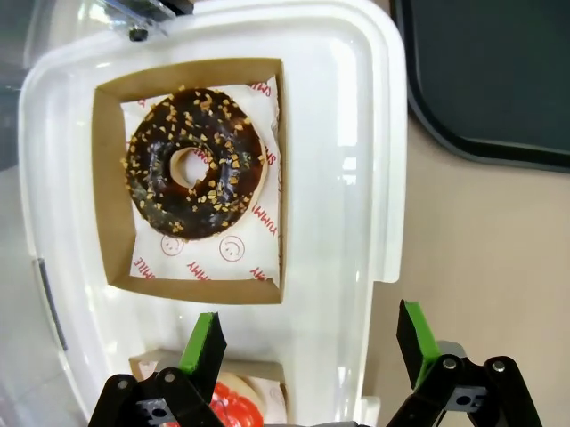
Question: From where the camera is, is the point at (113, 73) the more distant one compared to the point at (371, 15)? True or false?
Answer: true

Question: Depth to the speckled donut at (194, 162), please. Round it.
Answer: roughly 22 centimetres

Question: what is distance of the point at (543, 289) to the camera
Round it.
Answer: roughly 21 centimetres

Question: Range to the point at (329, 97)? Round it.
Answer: roughly 20 centimetres

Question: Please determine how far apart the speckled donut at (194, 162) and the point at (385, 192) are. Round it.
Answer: roughly 13 centimetres

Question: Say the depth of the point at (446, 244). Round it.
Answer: roughly 21 centimetres

